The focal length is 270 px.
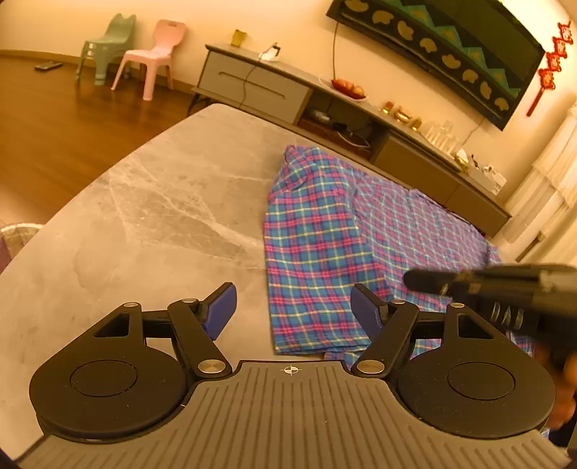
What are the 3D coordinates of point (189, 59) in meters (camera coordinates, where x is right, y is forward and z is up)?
(-0.730, 1.513, 1.183)

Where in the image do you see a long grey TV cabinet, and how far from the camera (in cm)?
(324, 108), 158.4 cm

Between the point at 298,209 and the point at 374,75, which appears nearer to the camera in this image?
the point at 298,209

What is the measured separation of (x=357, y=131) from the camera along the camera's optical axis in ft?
5.352

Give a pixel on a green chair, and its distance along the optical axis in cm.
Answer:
(105,47), 119.6 cm

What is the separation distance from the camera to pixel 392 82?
4.895 feet

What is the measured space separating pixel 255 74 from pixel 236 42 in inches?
16.91

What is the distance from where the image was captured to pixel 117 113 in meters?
1.217

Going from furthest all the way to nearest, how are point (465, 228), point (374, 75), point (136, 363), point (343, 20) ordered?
point (374, 75) → point (343, 20) → point (465, 228) → point (136, 363)

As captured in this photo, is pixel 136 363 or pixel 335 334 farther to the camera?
pixel 335 334

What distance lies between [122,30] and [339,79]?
1651 millimetres

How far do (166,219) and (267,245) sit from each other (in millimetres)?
101

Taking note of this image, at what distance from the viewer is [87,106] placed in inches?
45.70

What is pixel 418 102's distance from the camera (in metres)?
1.538

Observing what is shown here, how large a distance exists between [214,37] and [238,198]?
1732mm

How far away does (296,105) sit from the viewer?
1.360m

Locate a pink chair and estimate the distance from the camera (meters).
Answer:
(151,58), 1.253 meters

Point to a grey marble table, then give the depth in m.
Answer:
(155, 216), 0.231 m

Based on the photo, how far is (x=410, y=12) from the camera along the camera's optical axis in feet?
3.598

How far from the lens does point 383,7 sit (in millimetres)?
1112

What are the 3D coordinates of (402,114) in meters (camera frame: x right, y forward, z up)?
(0.712, 1.566, 0.749)
